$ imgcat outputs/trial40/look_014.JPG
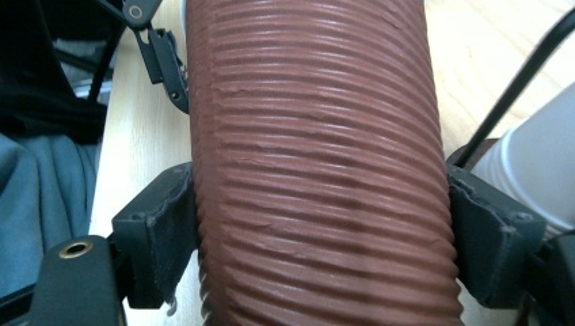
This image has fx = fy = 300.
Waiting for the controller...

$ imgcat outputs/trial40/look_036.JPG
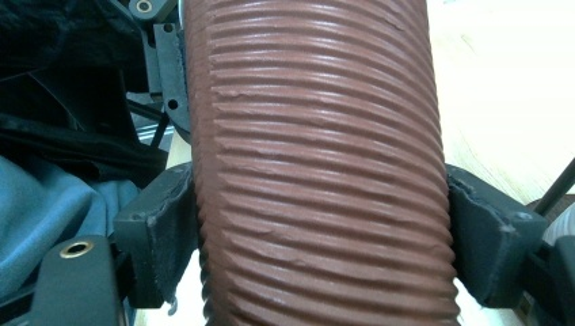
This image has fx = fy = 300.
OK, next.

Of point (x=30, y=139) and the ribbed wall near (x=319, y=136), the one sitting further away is point (x=30, y=139).
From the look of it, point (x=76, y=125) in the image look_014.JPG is 294mm from the camera.
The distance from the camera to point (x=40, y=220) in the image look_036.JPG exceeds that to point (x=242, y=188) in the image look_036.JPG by 156mm.
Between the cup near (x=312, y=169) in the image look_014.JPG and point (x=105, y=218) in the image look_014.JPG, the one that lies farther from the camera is point (x=105, y=218) in the image look_014.JPG.
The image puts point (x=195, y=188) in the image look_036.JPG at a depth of 74mm.
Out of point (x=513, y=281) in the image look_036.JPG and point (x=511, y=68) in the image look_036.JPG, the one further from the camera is point (x=511, y=68) in the image look_036.JPG.
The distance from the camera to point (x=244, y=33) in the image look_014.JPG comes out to 65mm.
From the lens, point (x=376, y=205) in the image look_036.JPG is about 59mm away.
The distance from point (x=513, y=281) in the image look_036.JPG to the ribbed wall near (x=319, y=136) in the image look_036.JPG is 55mm.
